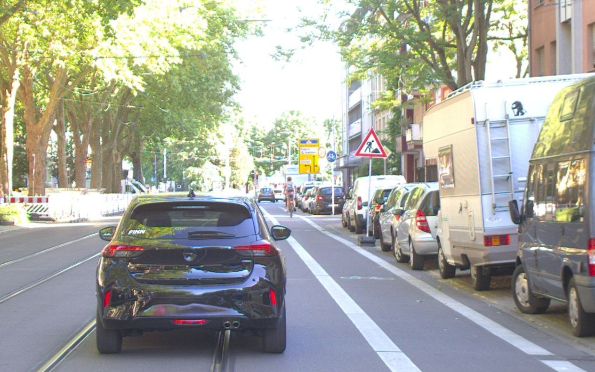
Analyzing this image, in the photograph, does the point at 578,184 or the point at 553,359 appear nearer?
the point at 553,359

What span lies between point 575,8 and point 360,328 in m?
36.1

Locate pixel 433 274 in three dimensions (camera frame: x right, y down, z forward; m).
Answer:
(2.33, 1.50, 27.63)

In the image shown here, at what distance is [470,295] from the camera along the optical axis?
75.5 feet

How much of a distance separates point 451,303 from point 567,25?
34.7m

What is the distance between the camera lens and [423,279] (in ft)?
86.0

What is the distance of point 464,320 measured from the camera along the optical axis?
18.7 meters

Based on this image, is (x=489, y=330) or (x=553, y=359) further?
(x=489, y=330)

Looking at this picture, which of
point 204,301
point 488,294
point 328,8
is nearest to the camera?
point 204,301

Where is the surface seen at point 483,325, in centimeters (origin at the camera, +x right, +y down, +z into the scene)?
(208, 156, 1814)

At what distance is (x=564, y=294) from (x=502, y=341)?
2289mm

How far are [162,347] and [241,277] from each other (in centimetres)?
89

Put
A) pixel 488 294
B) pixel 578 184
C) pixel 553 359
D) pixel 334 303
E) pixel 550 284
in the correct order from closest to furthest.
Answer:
pixel 553 359 < pixel 578 184 < pixel 550 284 < pixel 334 303 < pixel 488 294

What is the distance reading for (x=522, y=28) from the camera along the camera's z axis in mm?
67433

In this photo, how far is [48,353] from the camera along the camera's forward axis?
47.8 feet

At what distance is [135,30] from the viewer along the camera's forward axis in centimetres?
7194

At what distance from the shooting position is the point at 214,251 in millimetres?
13319

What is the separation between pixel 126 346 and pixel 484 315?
6.79 metres

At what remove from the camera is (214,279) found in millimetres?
13529

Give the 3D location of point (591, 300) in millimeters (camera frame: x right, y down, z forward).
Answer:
(3011, 1160, 16592)

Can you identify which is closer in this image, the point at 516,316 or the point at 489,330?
the point at 489,330

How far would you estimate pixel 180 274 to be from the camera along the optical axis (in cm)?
1353

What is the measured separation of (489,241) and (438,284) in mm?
2709
